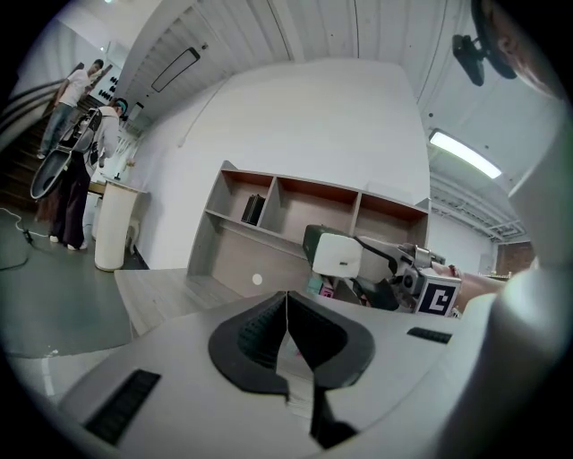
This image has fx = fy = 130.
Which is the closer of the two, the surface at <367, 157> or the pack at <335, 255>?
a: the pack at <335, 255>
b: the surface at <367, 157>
a
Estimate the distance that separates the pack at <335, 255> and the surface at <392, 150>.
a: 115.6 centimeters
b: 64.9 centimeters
b
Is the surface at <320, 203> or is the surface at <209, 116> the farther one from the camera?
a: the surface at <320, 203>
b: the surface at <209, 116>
b
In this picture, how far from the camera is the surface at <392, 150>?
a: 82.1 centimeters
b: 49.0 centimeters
b
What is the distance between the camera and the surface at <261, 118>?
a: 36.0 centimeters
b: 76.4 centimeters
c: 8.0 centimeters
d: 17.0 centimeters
b
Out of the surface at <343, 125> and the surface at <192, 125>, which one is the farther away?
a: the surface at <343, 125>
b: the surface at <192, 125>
b
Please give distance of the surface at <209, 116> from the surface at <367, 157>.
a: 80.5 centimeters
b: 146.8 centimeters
b
